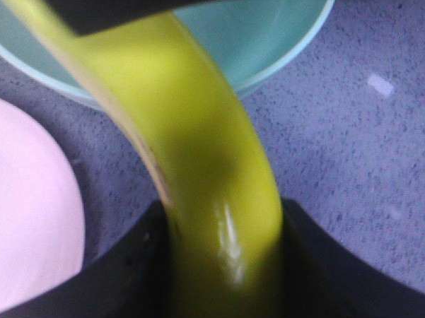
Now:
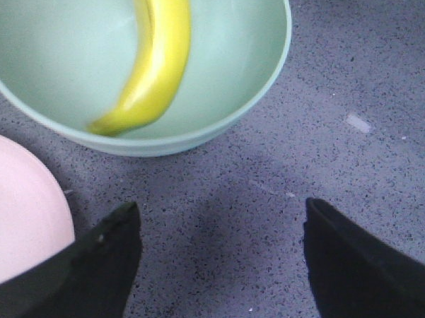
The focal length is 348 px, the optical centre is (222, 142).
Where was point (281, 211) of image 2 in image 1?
[317, 183]
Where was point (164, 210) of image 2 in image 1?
hidden
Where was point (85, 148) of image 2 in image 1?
[94, 112]
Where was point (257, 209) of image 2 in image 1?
[289, 181]
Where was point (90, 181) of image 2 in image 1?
[100, 150]
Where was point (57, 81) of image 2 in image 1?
hidden
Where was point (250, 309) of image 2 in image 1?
hidden
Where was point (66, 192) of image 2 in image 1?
[73, 161]
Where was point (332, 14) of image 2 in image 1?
out of view
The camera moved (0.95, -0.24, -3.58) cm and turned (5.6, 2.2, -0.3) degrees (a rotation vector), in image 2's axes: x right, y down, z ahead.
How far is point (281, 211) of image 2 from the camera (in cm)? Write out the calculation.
Same point in image 1: (317, 183)
Lens distortion: small
Corrected for the turn = (317, 183) rotated by (-5.6, -2.2, 0.3) degrees = (304, 218)
Disparity in x = 304 - 281 = 23 px
Pixels from centre = 304 - 222 = 82 px
Depth = (focal length × move right - pixels from centre × move ahead) / disparity = (348 × 0.95 - 82 × (-3.58)) / 23 = (330.6 - (-293.56)) / 23 = 624.16 / 23 = 27.1 cm
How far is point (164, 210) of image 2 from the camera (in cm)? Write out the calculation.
Same point in image 1: hidden, so can't triangulate
Depth by eye ≈ 26.7 cm
